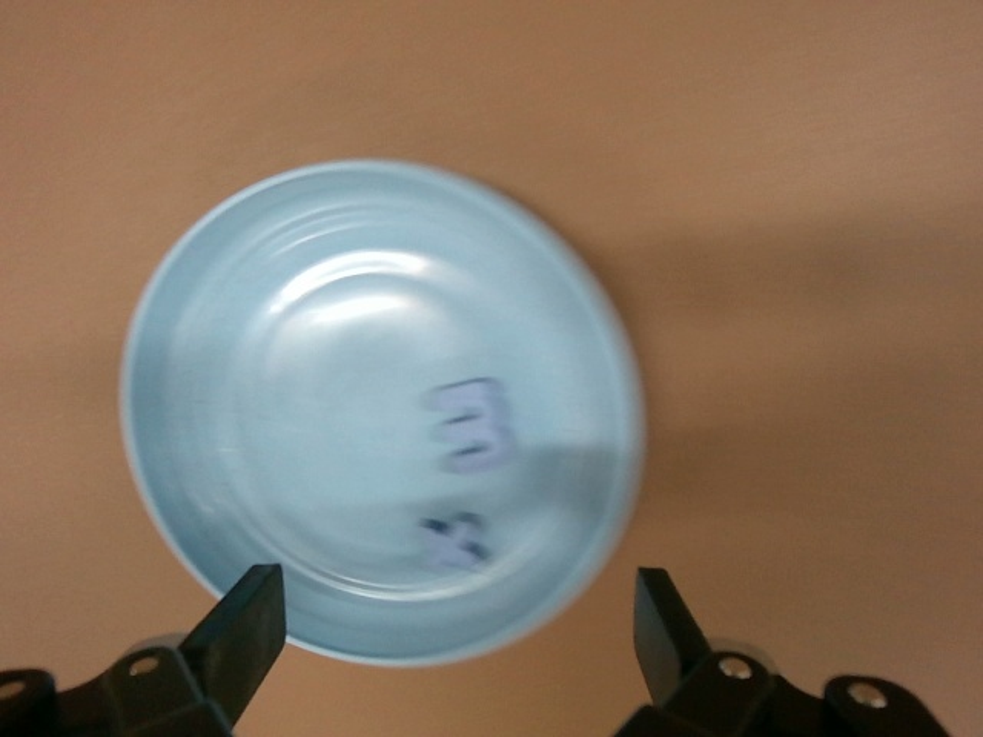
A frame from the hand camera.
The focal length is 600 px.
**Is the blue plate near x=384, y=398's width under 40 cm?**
yes

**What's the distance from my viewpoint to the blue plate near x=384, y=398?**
243 mm

